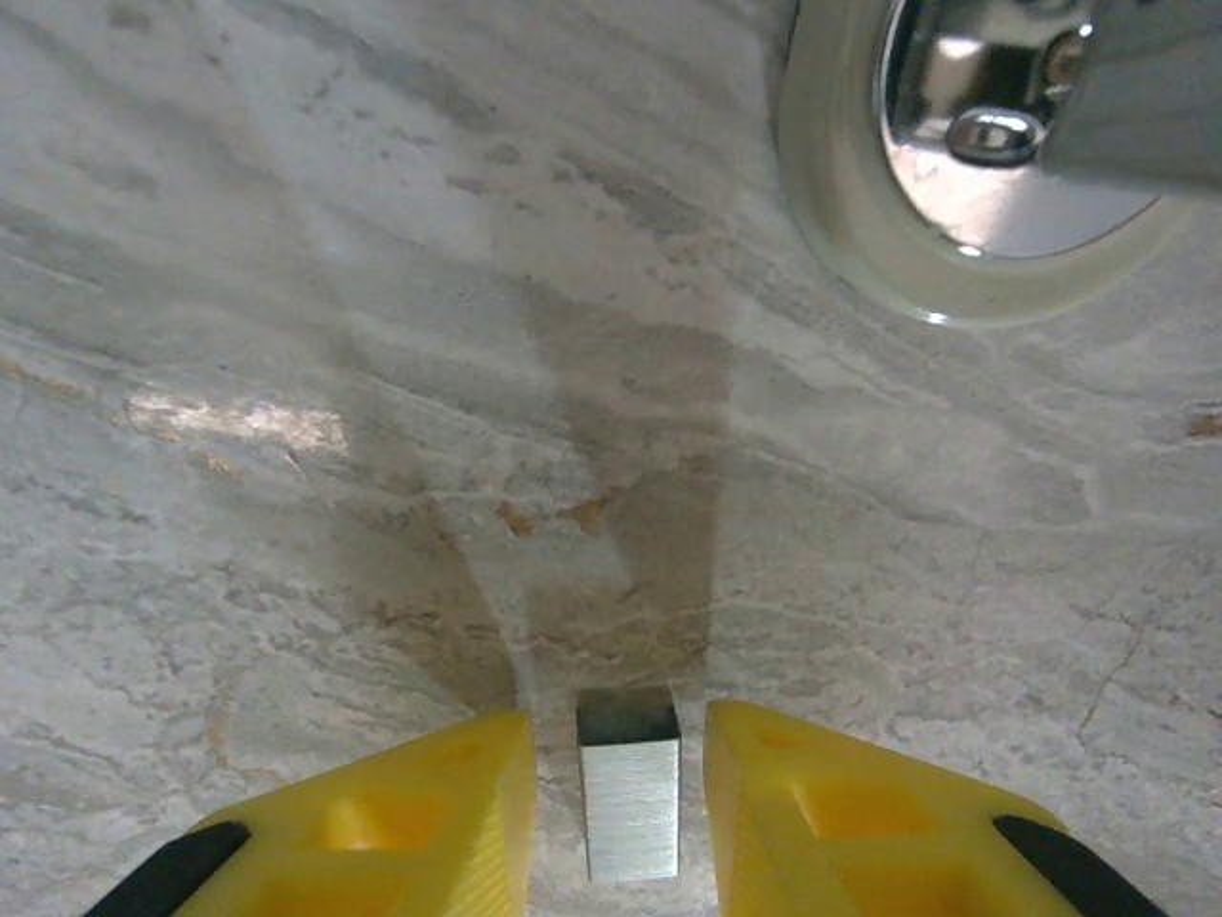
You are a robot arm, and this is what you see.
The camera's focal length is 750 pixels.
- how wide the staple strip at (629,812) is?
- 1.3cm
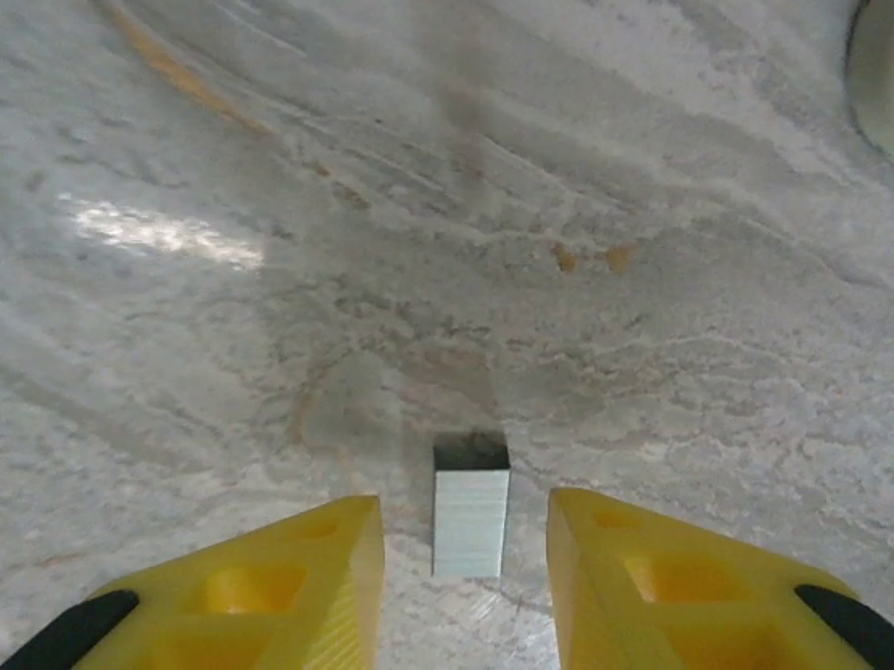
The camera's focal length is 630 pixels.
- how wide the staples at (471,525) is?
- 1.3cm
